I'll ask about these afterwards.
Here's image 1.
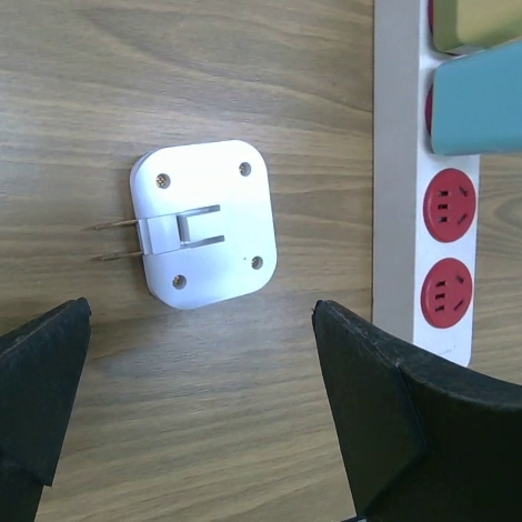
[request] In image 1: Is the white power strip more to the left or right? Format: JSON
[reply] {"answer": "right"}
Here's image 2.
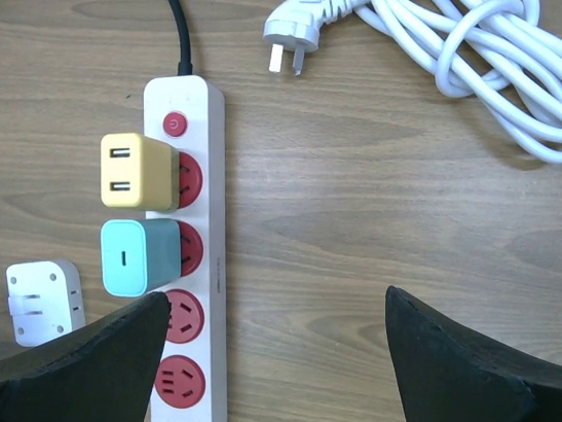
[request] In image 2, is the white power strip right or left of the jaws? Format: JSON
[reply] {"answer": "left"}
